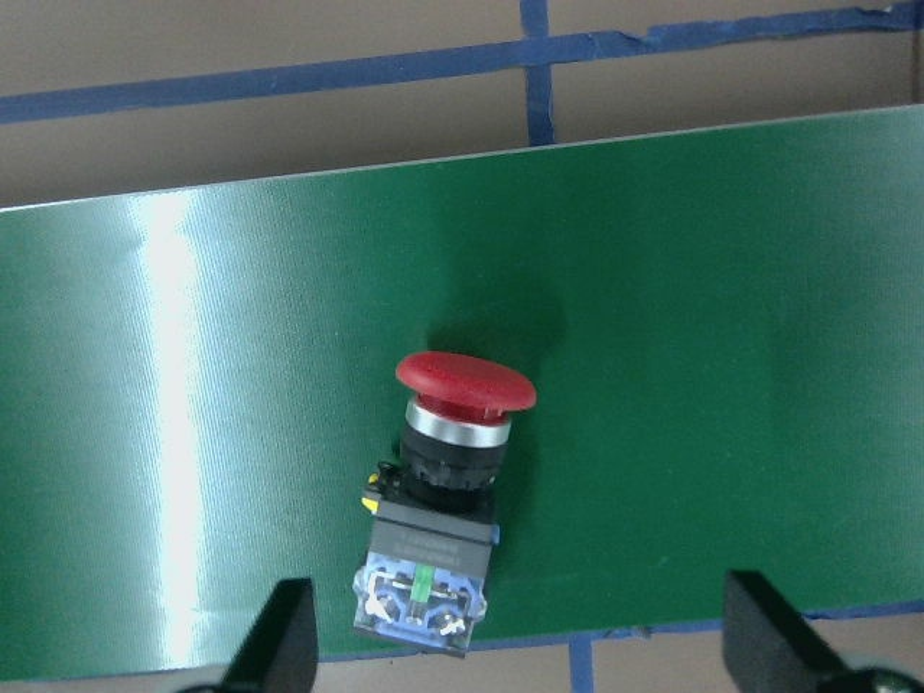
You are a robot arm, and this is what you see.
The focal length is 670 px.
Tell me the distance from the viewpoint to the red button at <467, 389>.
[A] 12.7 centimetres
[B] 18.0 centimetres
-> B
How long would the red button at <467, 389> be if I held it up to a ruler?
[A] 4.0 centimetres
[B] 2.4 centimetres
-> A
